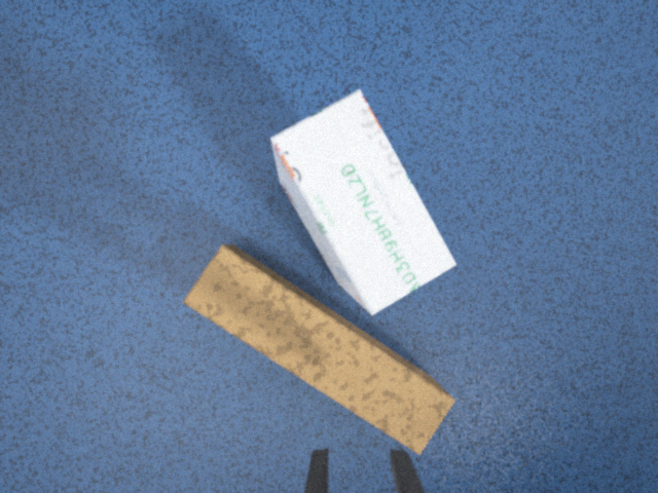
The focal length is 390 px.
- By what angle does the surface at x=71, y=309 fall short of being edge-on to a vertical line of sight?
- 90°
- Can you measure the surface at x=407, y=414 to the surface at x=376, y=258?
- 83 millimetres
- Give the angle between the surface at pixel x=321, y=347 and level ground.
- 0°
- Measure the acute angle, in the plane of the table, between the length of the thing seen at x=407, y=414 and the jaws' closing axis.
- 34°
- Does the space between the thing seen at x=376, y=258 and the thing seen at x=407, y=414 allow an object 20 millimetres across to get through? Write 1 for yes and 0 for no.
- 0
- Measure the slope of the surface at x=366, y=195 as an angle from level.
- 0°
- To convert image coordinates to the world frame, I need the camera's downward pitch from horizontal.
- 85°
